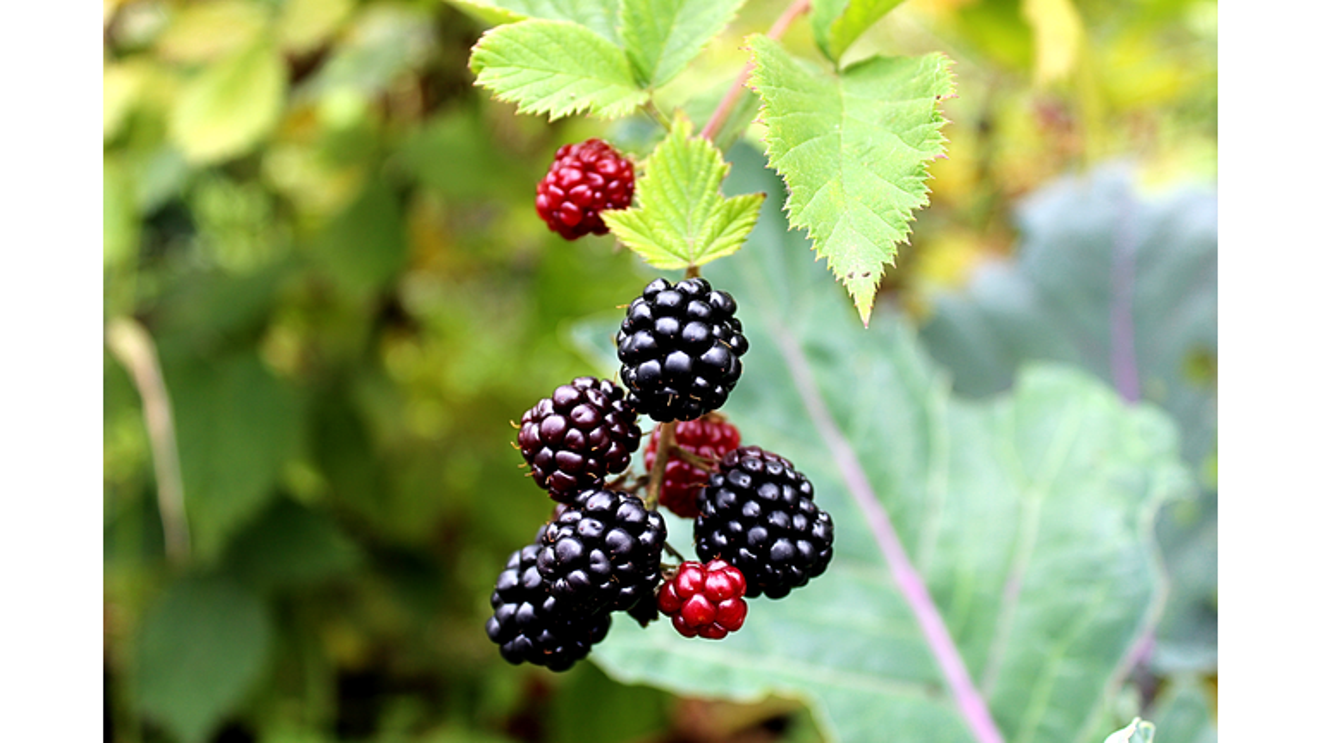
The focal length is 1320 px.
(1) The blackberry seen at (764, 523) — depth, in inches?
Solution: The depth is 7.6 inches.
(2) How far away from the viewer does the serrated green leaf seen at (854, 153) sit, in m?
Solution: That's 0.188 meters.
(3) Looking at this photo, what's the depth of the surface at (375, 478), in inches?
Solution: Roughly 17.6 inches.
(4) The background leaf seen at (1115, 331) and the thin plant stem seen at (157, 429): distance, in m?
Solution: I'd say 0.290 meters.
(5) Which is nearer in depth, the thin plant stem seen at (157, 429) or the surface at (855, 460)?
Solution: Should be the surface at (855, 460).
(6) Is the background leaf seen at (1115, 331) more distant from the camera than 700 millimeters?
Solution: no
